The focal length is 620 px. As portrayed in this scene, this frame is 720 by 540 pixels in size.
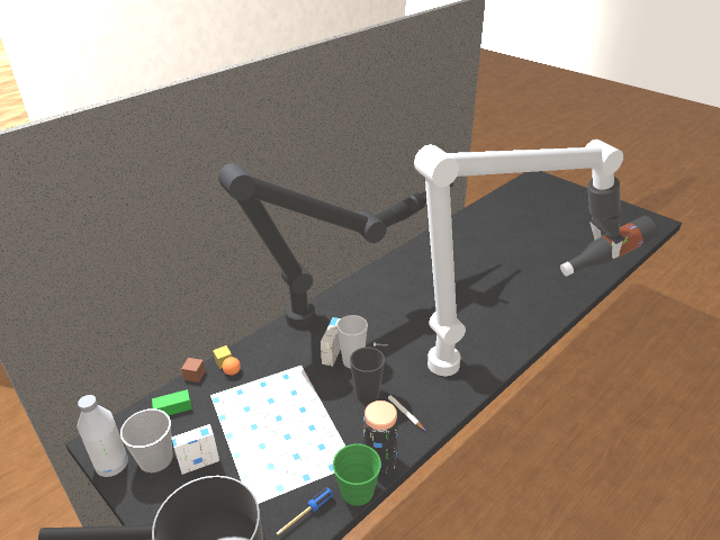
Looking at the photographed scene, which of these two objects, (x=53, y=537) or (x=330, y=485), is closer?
(x=53, y=537)

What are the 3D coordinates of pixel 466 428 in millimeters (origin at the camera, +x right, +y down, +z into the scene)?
(377, 560, 2185)

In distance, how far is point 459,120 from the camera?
88.04 inches

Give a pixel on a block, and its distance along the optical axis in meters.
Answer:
(192, 369), 1.350 meters

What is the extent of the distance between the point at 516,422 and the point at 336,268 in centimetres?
85.2

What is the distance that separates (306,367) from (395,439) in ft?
1.132

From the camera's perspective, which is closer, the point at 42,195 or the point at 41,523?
the point at 42,195

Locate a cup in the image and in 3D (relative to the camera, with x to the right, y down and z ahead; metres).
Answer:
(351, 340), at (-0.018, 0.152, 1.333)

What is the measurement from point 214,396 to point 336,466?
1.187 ft

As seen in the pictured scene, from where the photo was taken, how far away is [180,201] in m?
1.525

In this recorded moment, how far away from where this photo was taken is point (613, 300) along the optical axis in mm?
2748

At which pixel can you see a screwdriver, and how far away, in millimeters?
[313, 505], 1095 millimeters

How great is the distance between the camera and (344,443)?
1.228m

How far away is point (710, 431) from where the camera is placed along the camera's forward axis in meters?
2.160

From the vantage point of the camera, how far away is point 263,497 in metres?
1.132

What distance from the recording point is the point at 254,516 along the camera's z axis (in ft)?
3.511

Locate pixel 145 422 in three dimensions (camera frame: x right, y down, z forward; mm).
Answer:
(-415, 295, 1193)

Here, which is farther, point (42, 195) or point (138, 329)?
point (138, 329)

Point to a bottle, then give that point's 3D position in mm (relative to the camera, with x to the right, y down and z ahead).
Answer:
[604,245], at (566, -56, 1425)

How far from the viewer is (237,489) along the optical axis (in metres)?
1.064

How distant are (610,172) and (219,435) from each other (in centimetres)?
96.0
